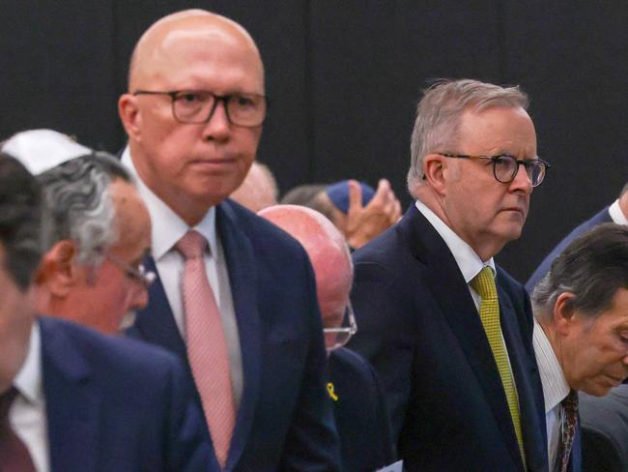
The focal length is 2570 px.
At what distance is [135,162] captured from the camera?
431 cm

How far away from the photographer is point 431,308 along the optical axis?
5.57m

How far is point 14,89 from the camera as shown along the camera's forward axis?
36.2ft

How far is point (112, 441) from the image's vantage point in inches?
132

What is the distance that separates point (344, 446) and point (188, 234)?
39.2 inches

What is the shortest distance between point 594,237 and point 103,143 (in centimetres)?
500

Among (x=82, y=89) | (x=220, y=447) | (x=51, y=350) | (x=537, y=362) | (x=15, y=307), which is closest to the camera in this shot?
(x=15, y=307)

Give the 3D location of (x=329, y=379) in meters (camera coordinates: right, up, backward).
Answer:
(0.03, -0.29, -5.18)

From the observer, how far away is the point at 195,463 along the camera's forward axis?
11.7 feet

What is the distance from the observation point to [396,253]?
566 centimetres

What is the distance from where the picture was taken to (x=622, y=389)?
22.9ft

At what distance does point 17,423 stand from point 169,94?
112 centimetres

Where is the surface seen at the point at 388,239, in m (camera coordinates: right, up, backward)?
(0.17, -0.01, -5.75)

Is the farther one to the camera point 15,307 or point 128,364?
point 128,364

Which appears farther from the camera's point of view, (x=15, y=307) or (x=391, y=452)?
(x=391, y=452)

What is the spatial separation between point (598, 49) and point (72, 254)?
865 centimetres

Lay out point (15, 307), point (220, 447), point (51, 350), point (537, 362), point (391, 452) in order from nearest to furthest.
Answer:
point (15, 307)
point (51, 350)
point (220, 447)
point (391, 452)
point (537, 362)

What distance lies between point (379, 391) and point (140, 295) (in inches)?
60.5

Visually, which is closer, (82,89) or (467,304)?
(467,304)

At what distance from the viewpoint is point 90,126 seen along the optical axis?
11.3 metres

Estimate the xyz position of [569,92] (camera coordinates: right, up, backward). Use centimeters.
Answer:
(120, 67, -1208)

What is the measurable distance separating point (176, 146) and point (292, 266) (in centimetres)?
39

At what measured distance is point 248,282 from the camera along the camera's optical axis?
4.31 meters
